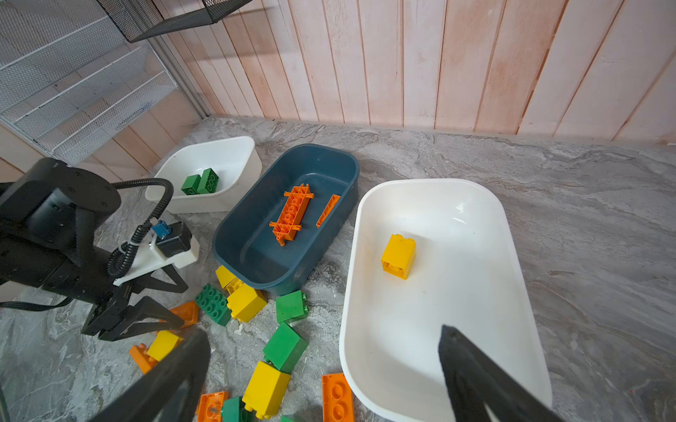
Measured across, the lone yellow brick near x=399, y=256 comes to 0.036 m.
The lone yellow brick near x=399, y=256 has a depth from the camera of 0.298 m.
